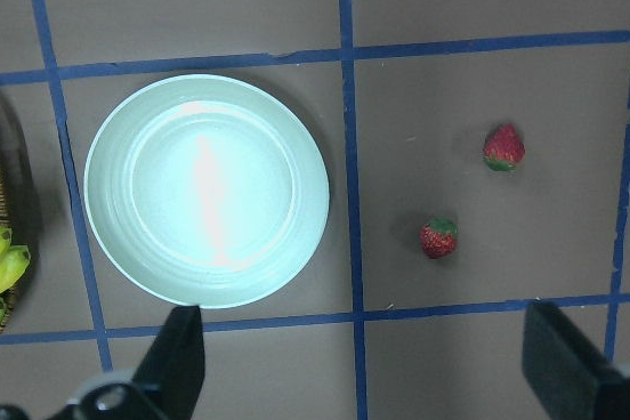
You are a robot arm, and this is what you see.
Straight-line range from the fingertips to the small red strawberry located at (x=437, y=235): 11.9 inches.
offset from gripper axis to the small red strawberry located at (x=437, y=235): 3.1 inches to the right / 2.5 inches down.
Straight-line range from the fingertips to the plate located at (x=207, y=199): 12.4 inches.
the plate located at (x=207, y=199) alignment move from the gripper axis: 4.6 inches to the left / 1.3 inches down.
